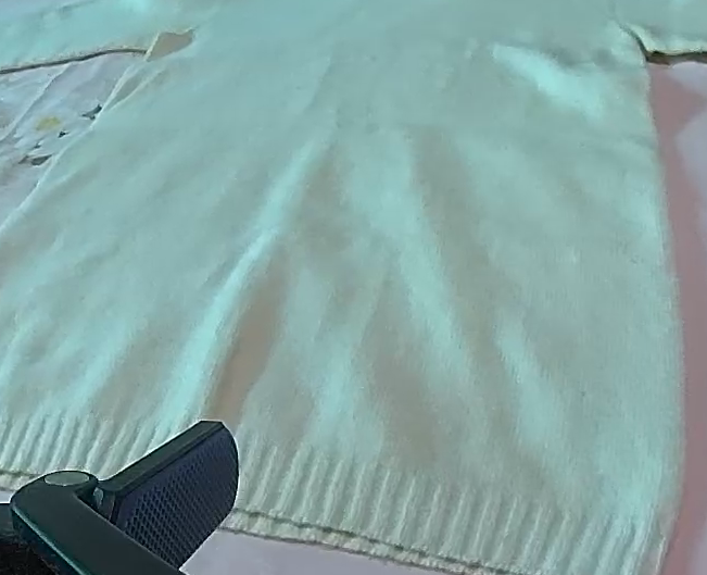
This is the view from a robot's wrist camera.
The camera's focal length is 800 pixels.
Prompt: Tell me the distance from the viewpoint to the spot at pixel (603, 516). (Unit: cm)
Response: That's 26.5 cm.

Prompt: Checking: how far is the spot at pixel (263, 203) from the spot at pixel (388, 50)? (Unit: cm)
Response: It comes to 17.9 cm.

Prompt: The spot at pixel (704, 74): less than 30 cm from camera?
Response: no

